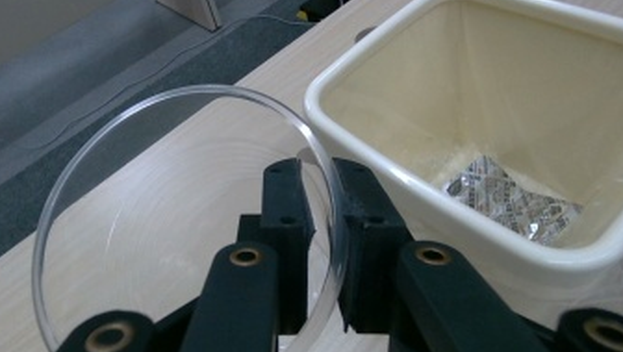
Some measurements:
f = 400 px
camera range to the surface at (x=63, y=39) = 193 cm.
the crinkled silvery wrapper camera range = 32 cm.
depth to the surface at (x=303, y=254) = 8 cm.
